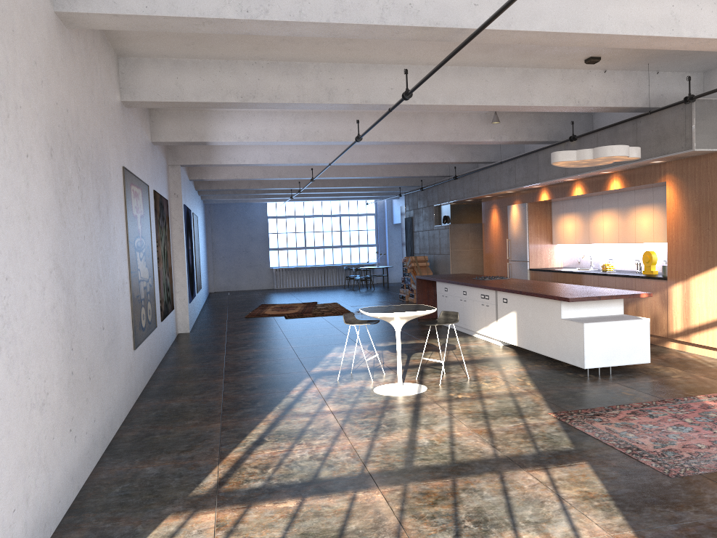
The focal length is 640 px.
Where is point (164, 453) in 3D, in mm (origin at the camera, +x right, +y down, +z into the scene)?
(-1643, 1564, 5495)

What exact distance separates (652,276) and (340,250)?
18.6 m

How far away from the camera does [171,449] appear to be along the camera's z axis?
559 centimetres

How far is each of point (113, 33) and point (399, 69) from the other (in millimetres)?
3373

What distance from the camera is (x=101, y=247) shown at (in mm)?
6024

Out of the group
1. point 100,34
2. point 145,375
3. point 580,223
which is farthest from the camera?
point 580,223

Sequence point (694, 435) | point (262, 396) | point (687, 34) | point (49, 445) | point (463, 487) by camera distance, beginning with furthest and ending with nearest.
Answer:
point (262, 396) → point (687, 34) → point (694, 435) → point (463, 487) → point (49, 445)

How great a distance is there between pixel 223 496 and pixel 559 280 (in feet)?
30.5

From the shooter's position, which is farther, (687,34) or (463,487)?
(687,34)

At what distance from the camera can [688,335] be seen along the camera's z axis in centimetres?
878

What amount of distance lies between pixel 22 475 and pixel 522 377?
18.7 feet

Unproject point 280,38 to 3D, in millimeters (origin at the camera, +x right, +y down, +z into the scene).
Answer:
(-845, -2501, 7053)

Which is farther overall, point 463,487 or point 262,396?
point 262,396

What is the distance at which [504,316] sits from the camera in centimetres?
982

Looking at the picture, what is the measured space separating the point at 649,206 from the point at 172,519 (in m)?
9.02

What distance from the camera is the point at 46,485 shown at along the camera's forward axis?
3947mm

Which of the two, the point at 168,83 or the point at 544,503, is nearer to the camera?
the point at 544,503

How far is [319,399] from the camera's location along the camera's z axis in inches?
281

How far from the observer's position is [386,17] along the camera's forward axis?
523 cm

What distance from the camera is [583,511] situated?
3.90 metres

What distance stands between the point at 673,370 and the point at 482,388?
8.22 ft

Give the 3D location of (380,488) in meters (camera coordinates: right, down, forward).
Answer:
(0.16, 1.53, 4.46)

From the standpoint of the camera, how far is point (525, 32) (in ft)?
18.1
